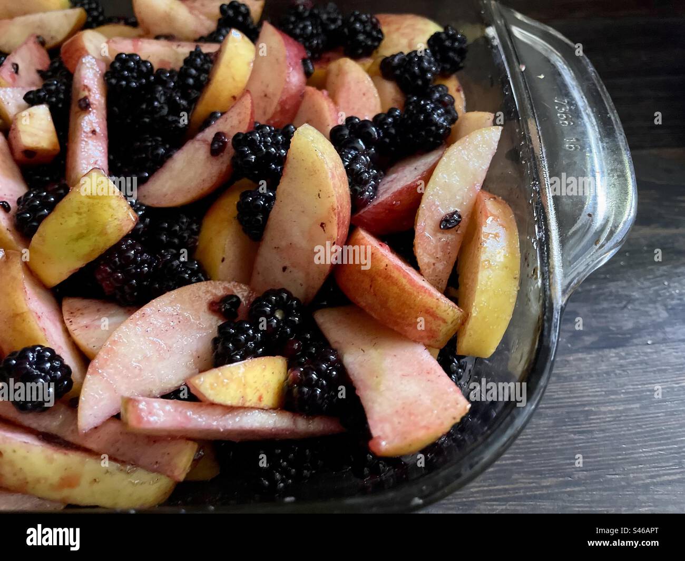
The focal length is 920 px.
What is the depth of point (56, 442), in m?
0.265
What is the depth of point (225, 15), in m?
0.360
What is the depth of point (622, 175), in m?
0.322
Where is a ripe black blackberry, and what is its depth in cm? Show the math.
Pixel: (126, 273)
Edge pixels: (123, 238), (129, 305)
Apparent size = sqrt((129 - 123)**2 + (305 - 238)**2) = 67 px
Physical size ~ 2.1 cm
Depth = focal length * physical size / apparent size = 920 * 2.1 / 67 = 28.8 cm
